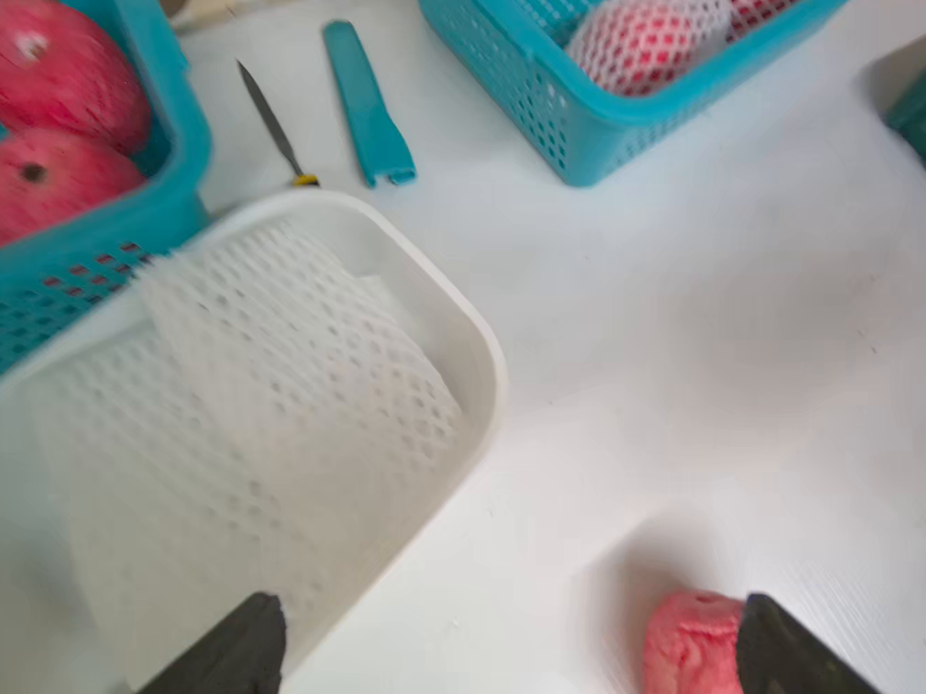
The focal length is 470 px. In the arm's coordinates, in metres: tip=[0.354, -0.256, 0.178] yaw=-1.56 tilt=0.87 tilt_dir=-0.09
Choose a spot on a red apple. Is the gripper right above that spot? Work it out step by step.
Red apple: at (39, 63)
Where the gripper would land: (474, 583)
Offset right in the picture ≈ -0.230 m
Offset up in the picture ≈ 0.227 m
Picture right, in the arm's axes = (cos(yaw), sin(yaw)) = (cos(-1.56), sin(-1.56)) = (0.011, -1.000)
Picture up, in the arm's axes = (-sin(yaw), cos(yaw)) = (1.000, 0.011)
Move = offset right × picture right + offset up × picture up = -0.230 × (0.011, -1.000) + 0.227 × (1.000, 0.011) = (0.224, 0.232) m
Target = tip + move = (0.354, -0.256) + (0.224, 0.232) = (0.578, -0.024) m
Length of the move = √(0.224² + 0.232²) = 0.322 m
Lined up (within 0.02 m)? 0.322 ≥ 0.02, so no
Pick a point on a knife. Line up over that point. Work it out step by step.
Knife: at (261, 103)
Where the gripper would land: (474, 583)
Offset right in the picture ≈ -0.154 m
Offset up in the picture ≈ 0.280 m
Picture right, in the arm's axes = (cos(yaw), sin(yaw)) = (cos(-1.56), sin(-1.56)) = (0.011, -1.000)
Picture up, in the arm's axes = (-sin(yaw), cos(yaw)) = (1.000, 0.011)
Move = offset right × picture right + offset up × picture up = -0.154 × (0.011, -1.000) + 0.280 × (1.000, 0.011) = (0.278, 0.157) m
Target = tip + move = (0.354, -0.256) + (0.278, 0.157) = (0.632, -0.099) m
Length of the move = √(0.278² + 0.157²) = 0.319 m
Already lined up (within 0.02 m)? 0.319 ≥ 0.02, so no
